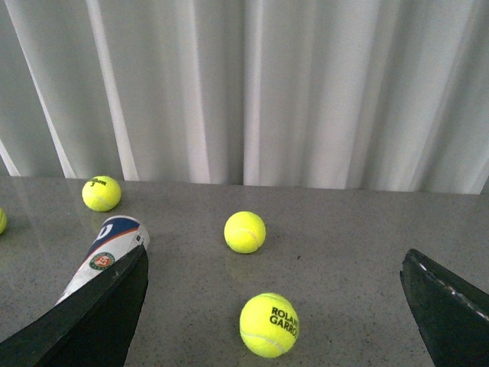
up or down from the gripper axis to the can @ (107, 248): down
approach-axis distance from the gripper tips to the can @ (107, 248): 23.4 centimeters
